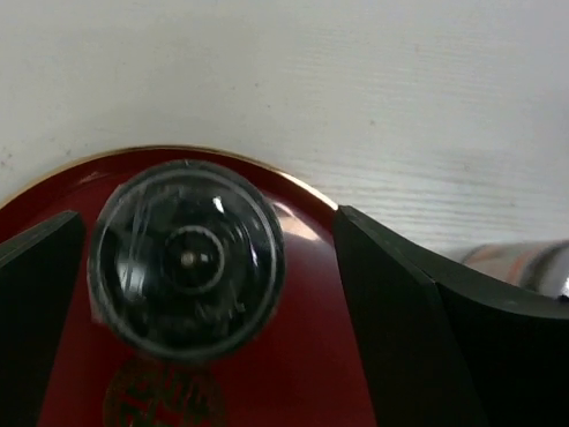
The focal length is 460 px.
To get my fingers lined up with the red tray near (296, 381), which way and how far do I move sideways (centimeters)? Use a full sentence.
To be in line with the red tray near (296, 381), the fingertips should slide 4.6 centimeters to the right.

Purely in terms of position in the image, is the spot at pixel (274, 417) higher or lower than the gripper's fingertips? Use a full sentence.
In the image, the spot at pixel (274, 417) appears lower than the gripper's fingertips.

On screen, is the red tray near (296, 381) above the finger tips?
No.

